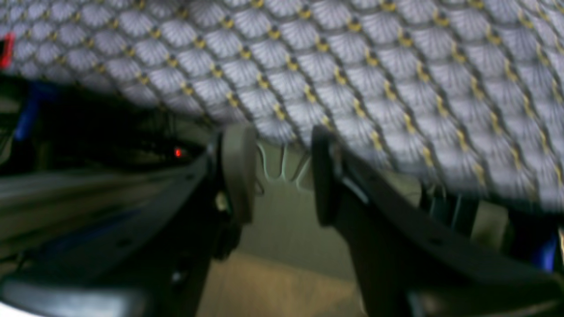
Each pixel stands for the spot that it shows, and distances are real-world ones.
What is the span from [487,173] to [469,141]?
0.086ft

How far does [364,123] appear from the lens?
0.182 meters

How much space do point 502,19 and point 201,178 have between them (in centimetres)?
22.9

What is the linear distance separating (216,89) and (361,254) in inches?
6.43

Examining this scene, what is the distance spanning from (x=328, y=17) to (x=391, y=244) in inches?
6.96

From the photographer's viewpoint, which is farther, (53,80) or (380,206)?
(53,80)

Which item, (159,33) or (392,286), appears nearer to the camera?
(392,286)

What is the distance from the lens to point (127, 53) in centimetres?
19.9

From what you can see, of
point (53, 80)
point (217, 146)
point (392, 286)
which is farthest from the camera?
point (53, 80)

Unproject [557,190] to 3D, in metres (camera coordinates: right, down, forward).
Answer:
(0.198, 0.023, 0.169)

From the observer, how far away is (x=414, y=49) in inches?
6.97

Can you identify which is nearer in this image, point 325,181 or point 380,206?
point 380,206

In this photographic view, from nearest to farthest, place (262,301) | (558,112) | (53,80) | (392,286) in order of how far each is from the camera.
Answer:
(392,286), (558,112), (53,80), (262,301)

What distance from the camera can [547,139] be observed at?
0.169 meters

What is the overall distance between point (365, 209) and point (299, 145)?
11.9 centimetres

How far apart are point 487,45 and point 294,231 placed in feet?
2.902

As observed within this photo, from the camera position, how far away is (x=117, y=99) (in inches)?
8.05

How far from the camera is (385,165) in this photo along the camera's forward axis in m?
0.182

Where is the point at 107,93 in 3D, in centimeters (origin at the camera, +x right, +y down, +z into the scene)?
(-14.8, -5.5, 20.3)

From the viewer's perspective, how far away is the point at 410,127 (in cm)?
18.0

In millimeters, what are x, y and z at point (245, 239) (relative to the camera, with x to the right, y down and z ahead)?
(-152, 332, 997)

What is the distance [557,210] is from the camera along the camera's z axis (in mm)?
172

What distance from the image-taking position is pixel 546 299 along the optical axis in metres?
0.040
